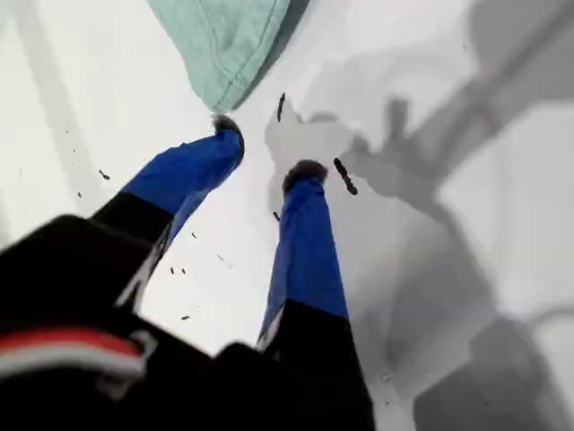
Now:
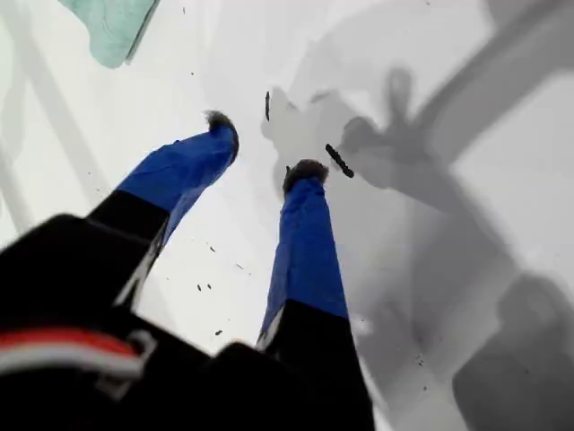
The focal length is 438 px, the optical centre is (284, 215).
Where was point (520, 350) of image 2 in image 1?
[485, 384]
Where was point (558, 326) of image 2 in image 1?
[525, 368]
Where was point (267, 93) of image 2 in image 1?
[283, 95]
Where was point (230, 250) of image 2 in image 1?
[213, 240]
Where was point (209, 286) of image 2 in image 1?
[183, 271]
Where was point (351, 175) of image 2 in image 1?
[355, 192]
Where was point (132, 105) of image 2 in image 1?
[132, 74]
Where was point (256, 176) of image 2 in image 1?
[256, 173]
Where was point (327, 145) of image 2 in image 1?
[336, 159]
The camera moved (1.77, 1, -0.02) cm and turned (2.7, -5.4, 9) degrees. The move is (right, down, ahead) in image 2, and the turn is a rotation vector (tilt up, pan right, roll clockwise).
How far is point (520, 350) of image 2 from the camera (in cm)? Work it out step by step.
Same point in image 1: (485, 384)
Lens distortion: small
With the camera's turn undone = (485, 384) rotated by (-2.7, 5.4, -9) degrees = (570, 378)
Disparity in x = 570 − 520 = 50 px
Pixels from centre = 570 − 284 = 286 px
Depth = (focal length × move right − pixels from centre × move ahead) / disparity = (438 × 1.77 − 286 × (-0.02)) / 50 = (775.26 − (-5.72)) / 50 = 780.98 / 50 = 15.6 cm
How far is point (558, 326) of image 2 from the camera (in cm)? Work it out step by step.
Same point in image 1: (525, 368)
Lens distortion: small
With the camera's turn undone = (525, 368) rotated by (-2.7, 5.4, -9) degrees = (611, 355)
Disparity in x = 611 − 558 = 53 px
Pixels from centre = 611 − 284 = 327 px
Depth = (focal length × move right − pixels from centre × move ahead) / disparity = (438 × 1.77 − 327 × (-0.02)) / 53 = (775.26 − (-6.54)) / 53 = 781.8 / 53 = 14.8 cm
